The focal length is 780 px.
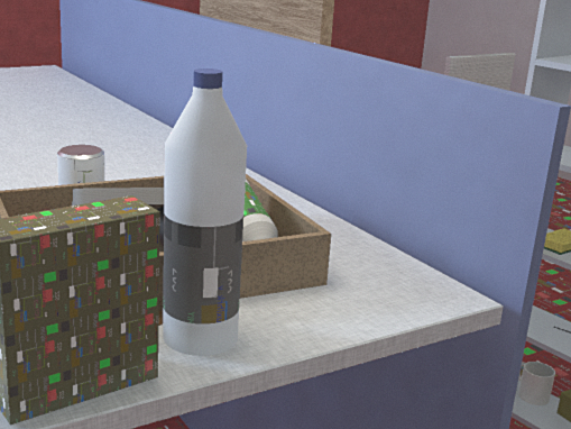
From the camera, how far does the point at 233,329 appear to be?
0.889 meters

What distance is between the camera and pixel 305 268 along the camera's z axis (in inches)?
41.13

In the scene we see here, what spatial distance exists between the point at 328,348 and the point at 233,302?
0.125 metres

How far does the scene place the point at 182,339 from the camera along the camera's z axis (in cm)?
86.9

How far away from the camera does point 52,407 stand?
29.49 inches

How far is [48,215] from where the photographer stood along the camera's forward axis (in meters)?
0.729

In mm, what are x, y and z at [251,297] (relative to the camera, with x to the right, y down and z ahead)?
(-44, 107, 1021)

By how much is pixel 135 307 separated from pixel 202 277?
92 mm

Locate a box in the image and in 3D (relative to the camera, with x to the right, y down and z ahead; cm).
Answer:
(70, 303), at (-20.3, 8.4, 72.6)

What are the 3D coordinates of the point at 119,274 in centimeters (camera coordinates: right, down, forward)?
(-16.1, 5.9, 75.1)

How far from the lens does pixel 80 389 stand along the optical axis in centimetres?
76.4

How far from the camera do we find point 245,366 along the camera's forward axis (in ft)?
2.818

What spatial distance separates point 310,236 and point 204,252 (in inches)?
9.17

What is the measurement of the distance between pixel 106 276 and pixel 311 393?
2.825ft

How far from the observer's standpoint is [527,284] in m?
1.049

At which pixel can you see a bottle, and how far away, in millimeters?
(203, 222), 818 millimeters
